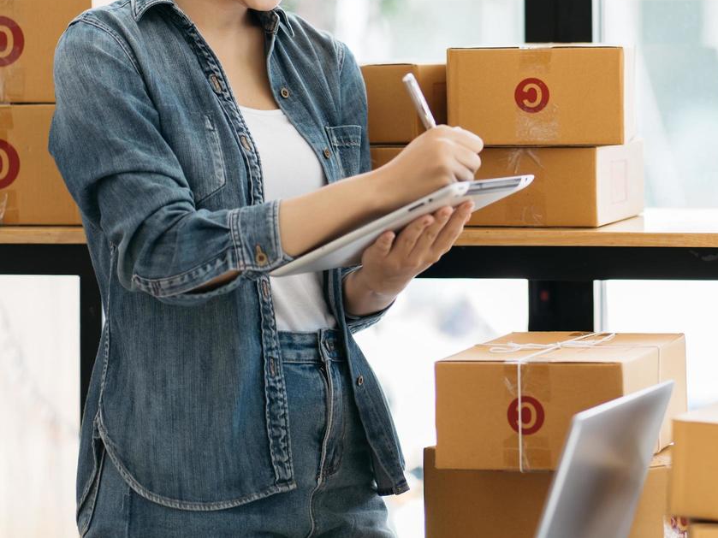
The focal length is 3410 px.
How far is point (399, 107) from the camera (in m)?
3.43
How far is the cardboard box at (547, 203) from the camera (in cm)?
337.7
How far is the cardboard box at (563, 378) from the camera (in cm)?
324.2
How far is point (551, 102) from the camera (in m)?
3.36
